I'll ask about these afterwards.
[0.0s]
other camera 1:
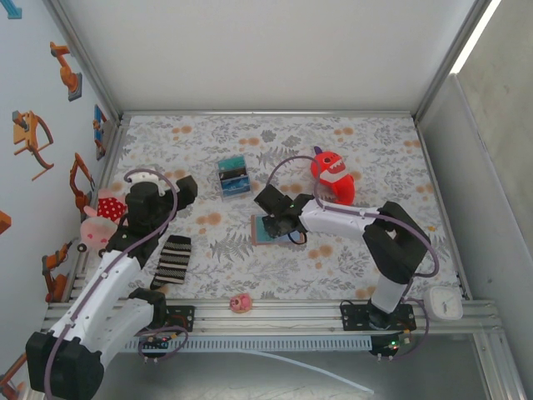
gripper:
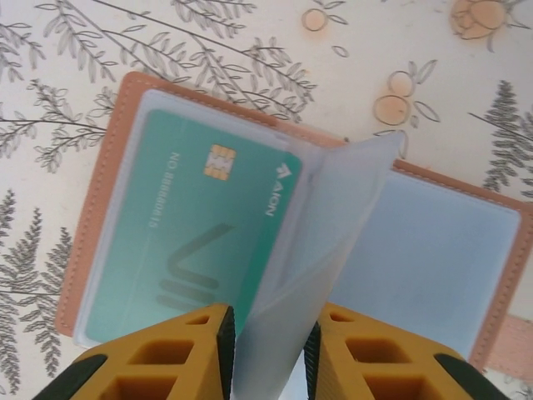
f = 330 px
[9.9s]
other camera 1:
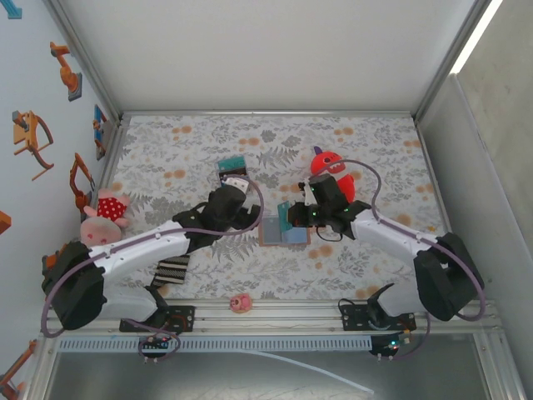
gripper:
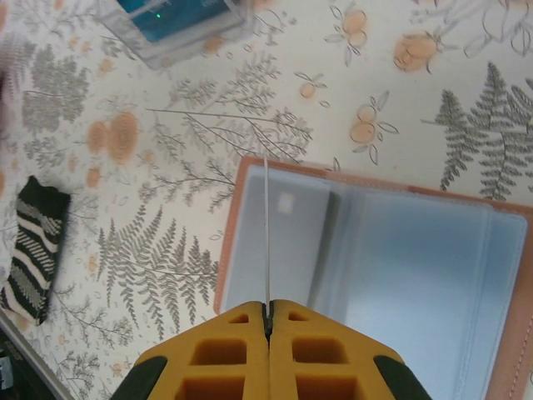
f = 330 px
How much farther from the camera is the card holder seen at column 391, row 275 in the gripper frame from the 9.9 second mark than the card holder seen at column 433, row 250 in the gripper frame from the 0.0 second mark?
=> 0.037 m
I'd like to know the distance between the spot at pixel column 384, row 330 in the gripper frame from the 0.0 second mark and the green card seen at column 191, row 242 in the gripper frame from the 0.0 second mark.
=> approximately 0.070 m
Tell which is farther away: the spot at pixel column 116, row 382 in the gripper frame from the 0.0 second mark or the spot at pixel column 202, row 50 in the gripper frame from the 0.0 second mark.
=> the spot at pixel column 202, row 50 in the gripper frame from the 0.0 second mark
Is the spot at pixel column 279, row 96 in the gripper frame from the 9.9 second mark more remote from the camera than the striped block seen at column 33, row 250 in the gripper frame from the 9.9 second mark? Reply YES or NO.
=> NO
